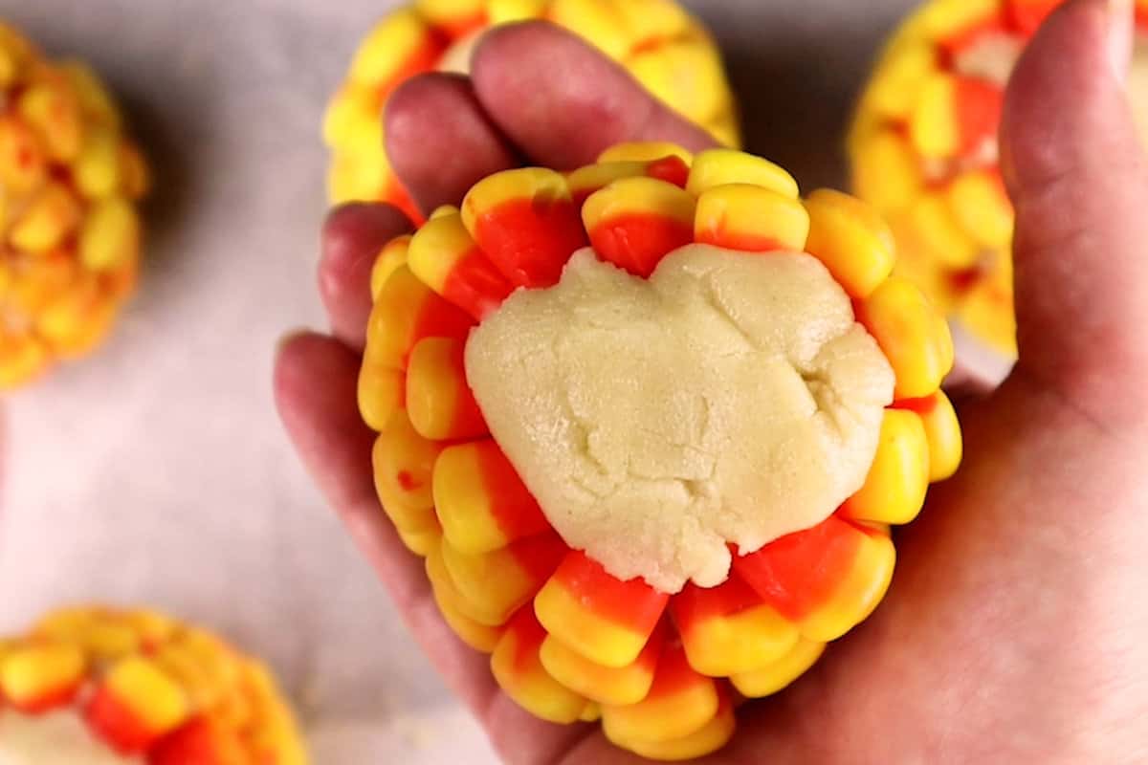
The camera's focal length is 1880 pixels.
1. I need the width of the pale cookie dough seen at (683, 406).
Around 0.048 m
